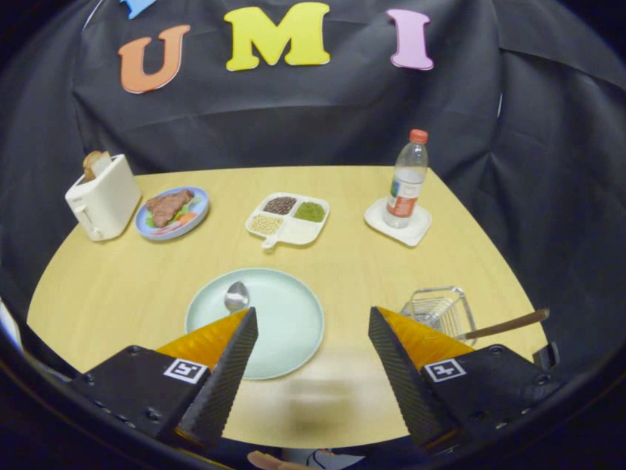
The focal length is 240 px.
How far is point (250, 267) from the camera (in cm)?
41.0
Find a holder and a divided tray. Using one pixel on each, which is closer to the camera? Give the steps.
Holder: pixel (441, 311), depth ≈ 29.5 cm
Divided tray: pixel (289, 220), depth ≈ 50.1 cm
Comparison: 29.5 < 50.1
Closer to the camera: holder
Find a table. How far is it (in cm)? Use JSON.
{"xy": [351, 263], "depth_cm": 42.1}
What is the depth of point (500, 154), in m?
0.753
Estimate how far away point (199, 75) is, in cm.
61.7
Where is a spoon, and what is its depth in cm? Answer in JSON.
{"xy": [236, 298], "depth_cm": 33.4}
